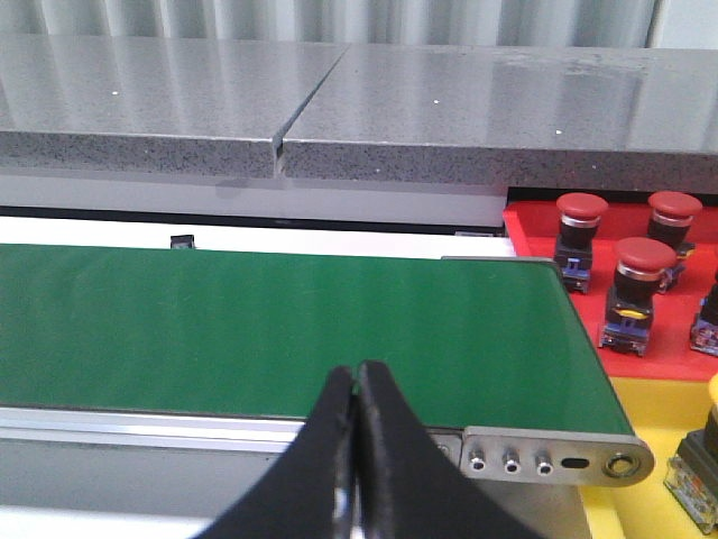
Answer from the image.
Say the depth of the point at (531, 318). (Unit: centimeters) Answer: Looks like 31.3 cm.
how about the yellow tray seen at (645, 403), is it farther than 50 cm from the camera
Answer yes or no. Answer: no
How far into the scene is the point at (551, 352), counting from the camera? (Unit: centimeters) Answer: Its depth is about 28.8 cm.
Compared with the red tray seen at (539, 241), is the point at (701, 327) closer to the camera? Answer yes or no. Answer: yes
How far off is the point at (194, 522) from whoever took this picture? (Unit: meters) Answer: Maybe 0.282 m.
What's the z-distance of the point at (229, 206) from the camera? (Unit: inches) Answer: It's about 22.5 in away.
